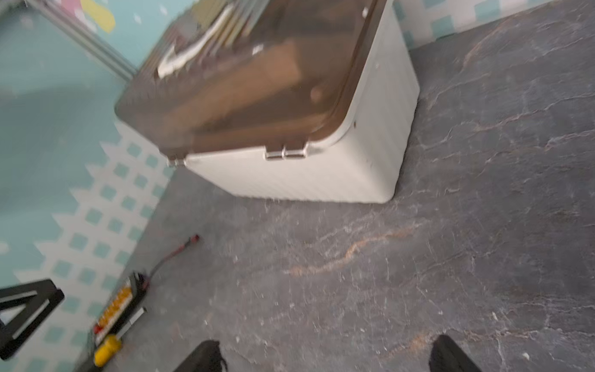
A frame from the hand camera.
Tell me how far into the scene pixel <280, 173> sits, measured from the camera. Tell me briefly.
13.9 inches.
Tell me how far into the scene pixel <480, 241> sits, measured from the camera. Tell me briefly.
9.7 inches.
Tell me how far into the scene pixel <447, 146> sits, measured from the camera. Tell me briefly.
12.4 inches.
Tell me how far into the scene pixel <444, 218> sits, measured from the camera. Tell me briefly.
10.9 inches.
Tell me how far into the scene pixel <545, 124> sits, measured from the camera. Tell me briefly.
10.2 inches.
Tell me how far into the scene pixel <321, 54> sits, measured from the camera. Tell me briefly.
9.2 inches.
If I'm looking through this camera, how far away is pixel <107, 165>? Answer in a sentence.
The camera is 30.6 inches from pixel <107, 165>.
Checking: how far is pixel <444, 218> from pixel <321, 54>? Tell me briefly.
Around 7.3 inches.
